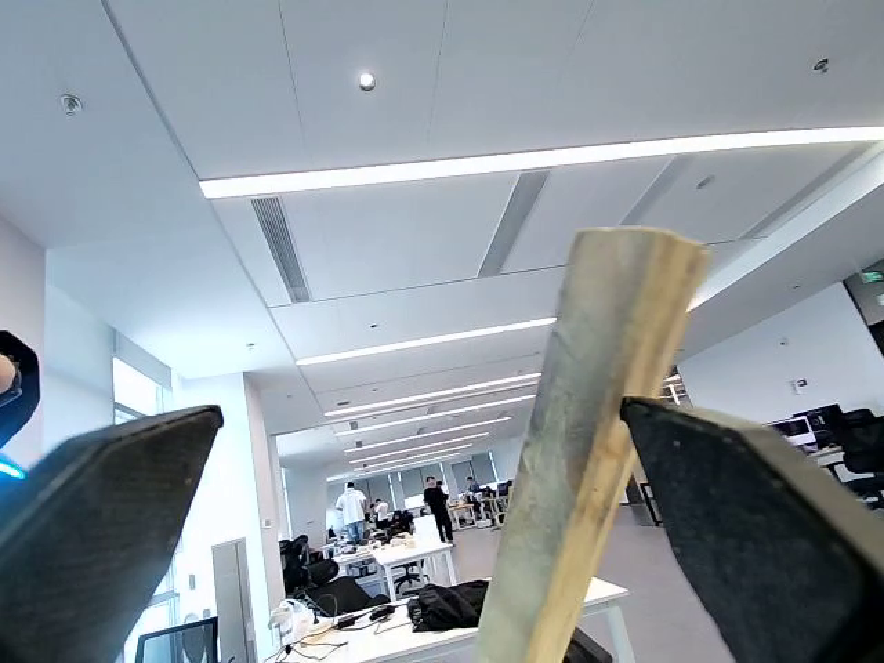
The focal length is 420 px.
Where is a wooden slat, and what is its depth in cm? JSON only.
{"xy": [633, 276], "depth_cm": 11.1}
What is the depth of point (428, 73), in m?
1.534
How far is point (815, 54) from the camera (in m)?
1.774
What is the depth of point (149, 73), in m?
1.353
